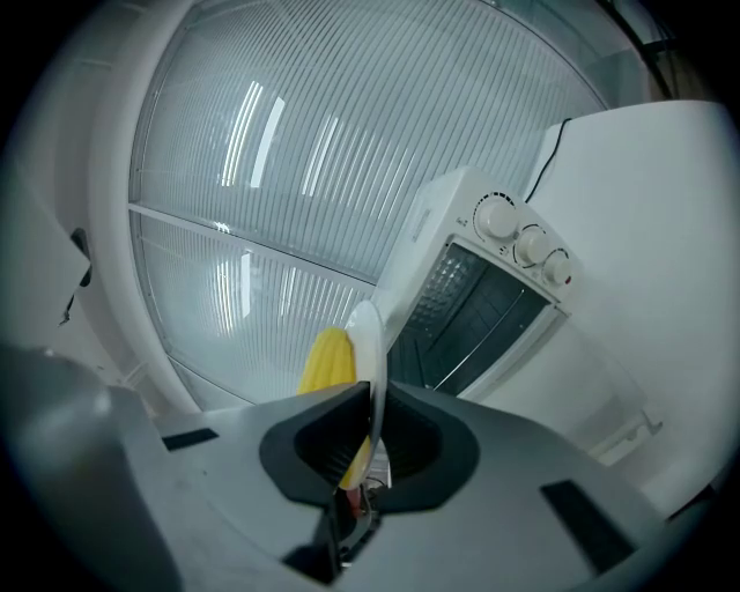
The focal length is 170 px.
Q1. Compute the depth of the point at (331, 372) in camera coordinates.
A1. ~13.3 cm.

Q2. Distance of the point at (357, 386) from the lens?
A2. ~9.4 cm.

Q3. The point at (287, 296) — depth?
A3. ~54.2 cm.

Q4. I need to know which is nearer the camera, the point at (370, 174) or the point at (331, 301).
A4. The point at (370, 174).

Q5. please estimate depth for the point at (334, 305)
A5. ~54.8 cm.

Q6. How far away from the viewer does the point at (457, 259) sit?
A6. ~42.7 cm.

